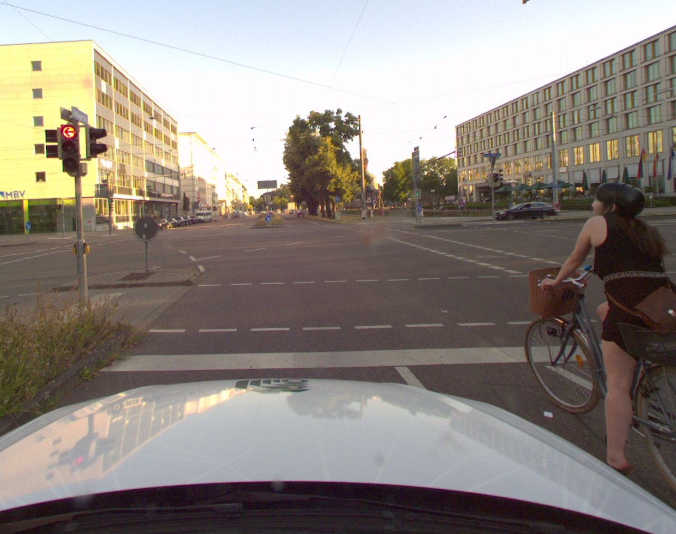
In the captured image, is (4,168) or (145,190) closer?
(4,168)

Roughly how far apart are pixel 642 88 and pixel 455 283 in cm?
7545

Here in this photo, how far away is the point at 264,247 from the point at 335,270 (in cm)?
716

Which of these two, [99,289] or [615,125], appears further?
[615,125]

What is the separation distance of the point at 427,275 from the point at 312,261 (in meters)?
3.91

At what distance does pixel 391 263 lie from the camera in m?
13.3

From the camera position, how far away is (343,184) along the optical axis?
58228 millimetres

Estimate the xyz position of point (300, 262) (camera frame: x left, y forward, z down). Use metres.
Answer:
(1.22, 13.66, -0.14)

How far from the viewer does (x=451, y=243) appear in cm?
1857

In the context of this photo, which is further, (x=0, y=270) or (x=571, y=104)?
(x=571, y=104)

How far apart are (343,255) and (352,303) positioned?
7969 mm

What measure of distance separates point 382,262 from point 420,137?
49.7 feet

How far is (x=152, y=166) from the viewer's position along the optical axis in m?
73.7

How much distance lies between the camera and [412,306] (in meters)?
7.61

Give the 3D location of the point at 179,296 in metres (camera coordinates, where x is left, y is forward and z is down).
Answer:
(3.04, 8.26, 0.56)

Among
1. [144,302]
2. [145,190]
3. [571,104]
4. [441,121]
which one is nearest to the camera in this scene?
[144,302]

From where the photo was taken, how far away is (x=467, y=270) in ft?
38.8

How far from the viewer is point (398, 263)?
13.2m

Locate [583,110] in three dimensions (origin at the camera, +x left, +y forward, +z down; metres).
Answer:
(-40.42, 80.10, -26.25)

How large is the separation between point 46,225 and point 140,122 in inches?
1106

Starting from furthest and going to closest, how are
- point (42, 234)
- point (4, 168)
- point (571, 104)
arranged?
point (571, 104) → point (4, 168) → point (42, 234)

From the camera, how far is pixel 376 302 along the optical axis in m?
7.88

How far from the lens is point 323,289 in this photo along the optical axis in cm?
912
